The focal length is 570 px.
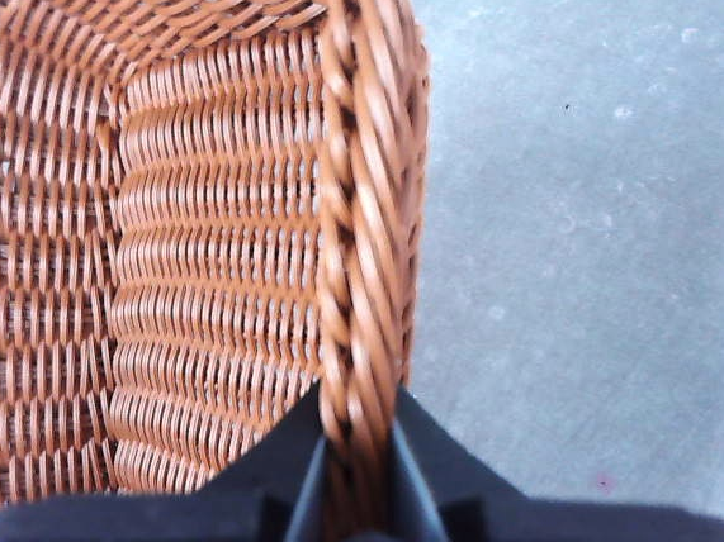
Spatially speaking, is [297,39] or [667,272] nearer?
[297,39]

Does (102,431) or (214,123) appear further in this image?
(102,431)

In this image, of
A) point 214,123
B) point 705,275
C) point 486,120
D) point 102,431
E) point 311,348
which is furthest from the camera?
point 486,120

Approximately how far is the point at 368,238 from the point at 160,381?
0.141m

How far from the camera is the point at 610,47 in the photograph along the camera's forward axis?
455 millimetres

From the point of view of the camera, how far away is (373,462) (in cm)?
9.5

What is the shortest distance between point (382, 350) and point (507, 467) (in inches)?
12.27

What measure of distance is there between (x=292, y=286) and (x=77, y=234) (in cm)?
10.6

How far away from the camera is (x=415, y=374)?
0.403 meters

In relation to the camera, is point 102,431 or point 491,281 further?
point 491,281

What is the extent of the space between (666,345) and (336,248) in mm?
348

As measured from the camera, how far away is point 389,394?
3.79 inches

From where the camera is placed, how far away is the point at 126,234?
0.740 feet

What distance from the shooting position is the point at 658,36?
1.473 feet

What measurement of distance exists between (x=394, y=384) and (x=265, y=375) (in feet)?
0.268

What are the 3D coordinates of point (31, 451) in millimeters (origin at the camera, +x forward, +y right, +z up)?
(205, -118, -65)

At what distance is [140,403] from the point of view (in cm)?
21.1

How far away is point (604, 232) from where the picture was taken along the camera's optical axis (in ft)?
1.334

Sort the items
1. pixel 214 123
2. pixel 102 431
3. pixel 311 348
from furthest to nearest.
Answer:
1. pixel 102 431
2. pixel 214 123
3. pixel 311 348

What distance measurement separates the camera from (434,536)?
7.4 centimetres

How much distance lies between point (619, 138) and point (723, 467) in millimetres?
235

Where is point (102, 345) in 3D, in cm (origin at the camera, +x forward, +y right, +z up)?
(22.7, -10.3, -2.9)

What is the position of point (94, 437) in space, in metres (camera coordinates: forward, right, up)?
(0.221, -0.103, -0.064)
